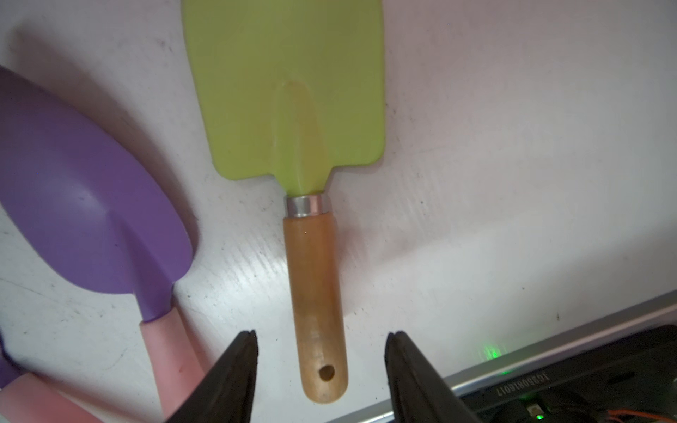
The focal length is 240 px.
[request] Compute the distance from the fingertips to the lime-green shovel at column 285, row 59. Give it in metres.
[reply] 0.10
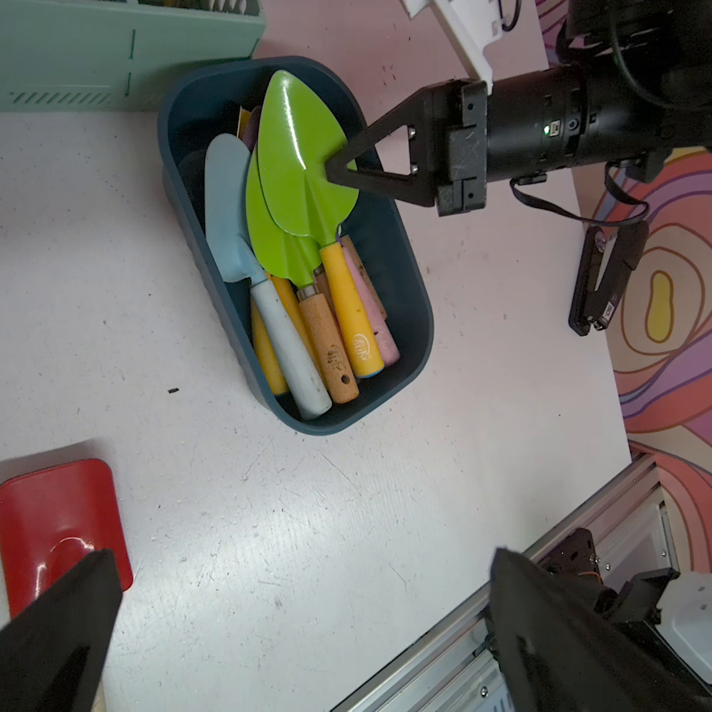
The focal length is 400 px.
[request] Compute the distance from the fingertips to the storage box at column 210, row 95. Give it in metres.
[reply] 0.29
